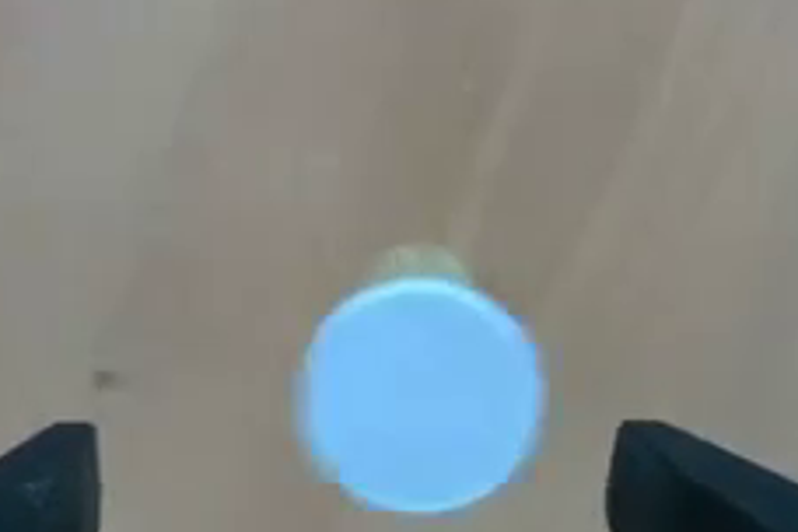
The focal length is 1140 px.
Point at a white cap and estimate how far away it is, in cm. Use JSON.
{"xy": [425, 470], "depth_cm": 11.9}
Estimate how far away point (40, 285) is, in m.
0.179
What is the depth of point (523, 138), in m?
0.169
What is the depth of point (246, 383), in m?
0.180
